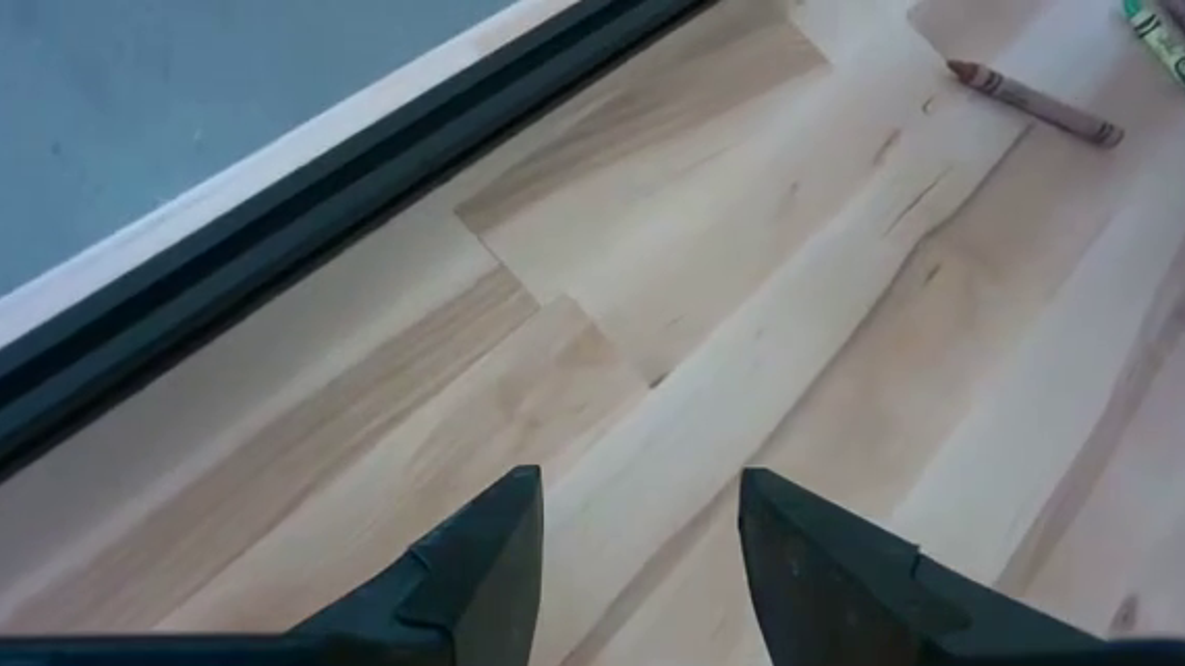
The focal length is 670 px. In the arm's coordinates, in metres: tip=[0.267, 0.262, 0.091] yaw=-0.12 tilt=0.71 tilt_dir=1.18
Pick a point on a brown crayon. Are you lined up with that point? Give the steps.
Brown crayon: pixel (1090, 127)
Going straight down, the gripper lands at: (545, 547)
Offset right in the image ≈ 0.253 m
Offset up in the image ≈ 0.196 m
Image right, in the arm's axes = (cos(yaw), sin(yaw)) = (cos(-0.12), sin(-0.12)) = (0.993, -0.120)
Image up, in the arm's axes = (-sin(yaw), cos(yaw)) = (0.120, 0.993)
Move = offset right * image right + offset up * image up = 0.253 * (0.993, -0.120) + 0.196 * (0.120, 0.993) = (0.275, 0.164) m
New position = tip + move = (0.267, 0.262) + (0.275, 0.164) = (0.542, 0.426) m
Length of the move = sqrt(0.275^2 + 0.164^2) = 0.320 m
Lined up (within 0.02 m)? 0.320 >= 0.02, so no
